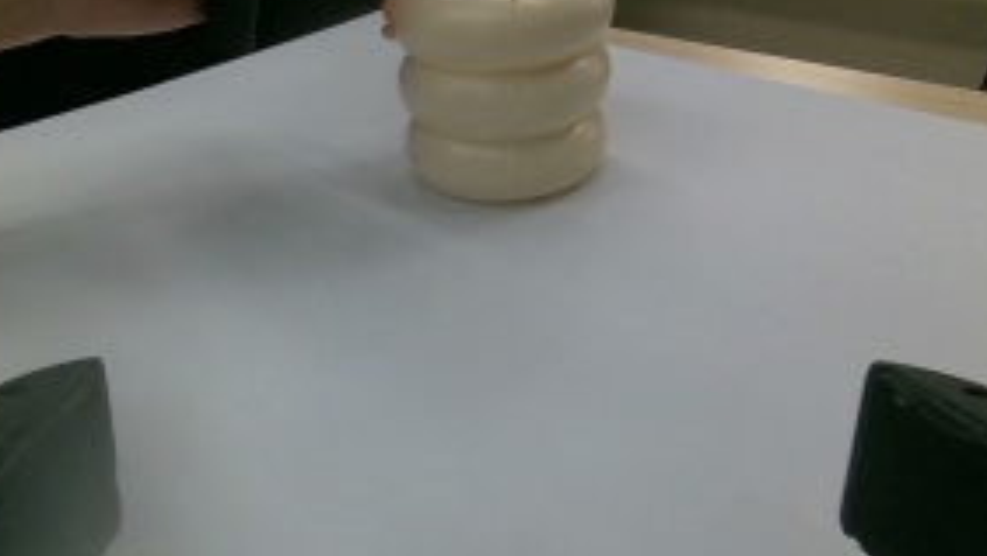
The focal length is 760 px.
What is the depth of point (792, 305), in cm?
28.4
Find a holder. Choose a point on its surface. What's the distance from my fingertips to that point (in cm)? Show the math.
Where the fingertips would meet: at (468, 377), depth ≈ 11.2 cm
Holder: at (505, 78), depth ≈ 33.2 cm
Ahead = object depth - fingertip depth = 33.2 - 11.2 = 22.0 cm
Right of the fingertips ≈ 3.4 cm
Down from the fingertips ≈ -11.8 cm
Distance = √(ahead² + right² + down²) = √(22.0² + 3.4² + (-11.8)²) = 25.2 cm
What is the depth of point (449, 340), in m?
0.290
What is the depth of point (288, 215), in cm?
39.0
